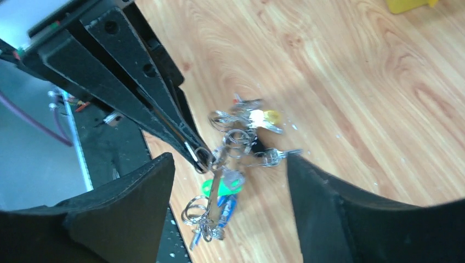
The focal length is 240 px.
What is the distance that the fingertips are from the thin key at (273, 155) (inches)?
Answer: 7.0
